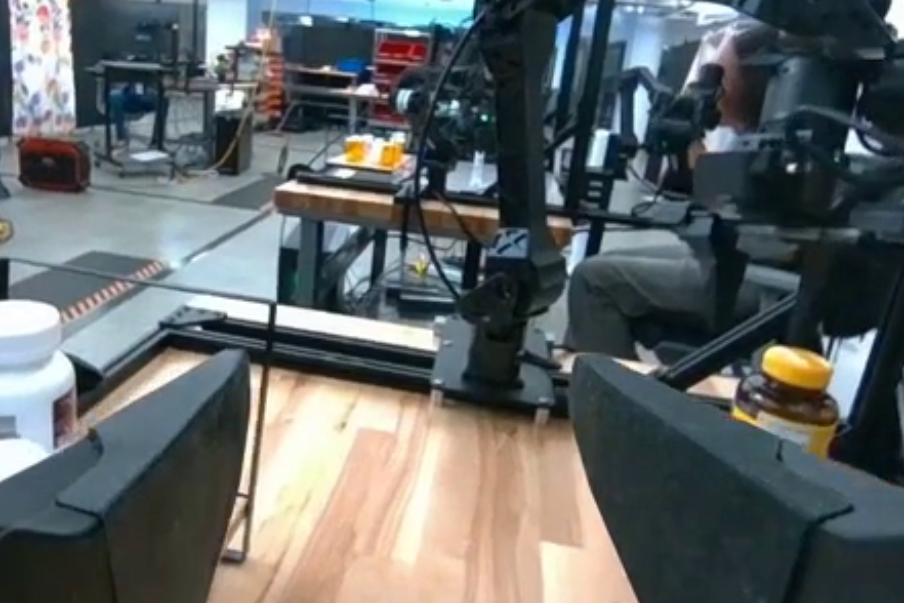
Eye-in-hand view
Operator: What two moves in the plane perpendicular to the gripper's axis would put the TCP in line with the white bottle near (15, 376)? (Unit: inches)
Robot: 7.8 inches to the left, 4.7 inches down
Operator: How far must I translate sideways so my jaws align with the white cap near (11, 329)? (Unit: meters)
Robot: 0.201 meters to the left
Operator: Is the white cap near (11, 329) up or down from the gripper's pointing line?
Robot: down
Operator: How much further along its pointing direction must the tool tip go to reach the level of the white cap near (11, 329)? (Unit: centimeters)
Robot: 22.7 centimeters
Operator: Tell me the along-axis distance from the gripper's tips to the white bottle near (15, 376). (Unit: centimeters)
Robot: 21.7 centimeters
